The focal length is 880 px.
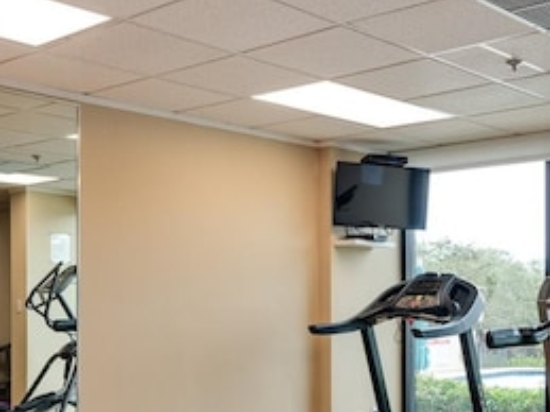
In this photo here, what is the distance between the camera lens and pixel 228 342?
6000 millimetres

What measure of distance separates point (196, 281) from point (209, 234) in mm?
332

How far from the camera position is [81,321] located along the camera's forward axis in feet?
17.2

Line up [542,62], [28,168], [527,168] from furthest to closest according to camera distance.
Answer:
[527,168], [28,168], [542,62]

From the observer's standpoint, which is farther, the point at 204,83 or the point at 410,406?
the point at 410,406

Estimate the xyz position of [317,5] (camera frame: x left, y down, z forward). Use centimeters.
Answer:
(-18, -82, 362)

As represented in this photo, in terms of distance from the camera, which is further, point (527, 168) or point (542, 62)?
point (527, 168)

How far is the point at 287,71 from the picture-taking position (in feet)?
15.3

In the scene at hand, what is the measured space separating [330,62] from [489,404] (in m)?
3.31

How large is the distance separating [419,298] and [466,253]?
4.68 feet

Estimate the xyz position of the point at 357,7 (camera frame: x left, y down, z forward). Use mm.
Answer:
(-346, -817, 3635)

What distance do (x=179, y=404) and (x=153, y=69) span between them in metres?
2.22

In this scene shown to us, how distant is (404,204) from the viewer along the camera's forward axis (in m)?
6.61

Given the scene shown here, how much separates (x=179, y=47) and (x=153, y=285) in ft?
6.06

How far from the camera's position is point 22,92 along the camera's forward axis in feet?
16.8

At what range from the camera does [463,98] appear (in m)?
5.18

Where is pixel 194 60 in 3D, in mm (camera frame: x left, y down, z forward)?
(397, -727, 4497)

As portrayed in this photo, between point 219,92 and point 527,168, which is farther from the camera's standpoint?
point 527,168

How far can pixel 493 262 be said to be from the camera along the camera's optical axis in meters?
6.59

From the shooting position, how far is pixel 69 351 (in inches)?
208

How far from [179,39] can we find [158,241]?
6.01 ft

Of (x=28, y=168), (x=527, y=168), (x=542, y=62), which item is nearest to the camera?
(x=542, y=62)

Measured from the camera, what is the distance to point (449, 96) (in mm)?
5147
